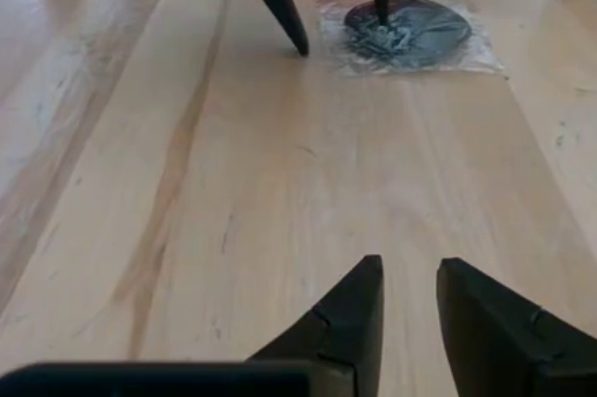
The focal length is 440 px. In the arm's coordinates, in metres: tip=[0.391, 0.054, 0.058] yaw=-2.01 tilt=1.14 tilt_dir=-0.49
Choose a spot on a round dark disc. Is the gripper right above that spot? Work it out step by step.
Round dark disc: pixel (424, 33)
Where the gripper would land: (378, 375)
Error right in the picture: about 0.038 m
Error up in the picture: about 0.244 m
Picture right, in the arm's axes = (cos(yaw), sin(yaw)) = (cos(-2.01), sin(-2.01)) = (-0.425, -0.905)
Picture up, in the arm's axes = (-sin(yaw), cos(yaw)) = (0.905, -0.425)
Move = error right * picture right + error up * picture up = 0.038 * (-0.425, -0.905) + 0.244 * (0.905, -0.425) = (0.205, -0.138) m
Goal = tip + move = (0.391, 0.054) + (0.205, -0.138) = (0.596, -0.084) m
Length of the move = sqrt(0.205^2 + (-0.138)^2) = 0.247 m
Lined up (within 0.02 m)? 0.247 >= 0.02, so no
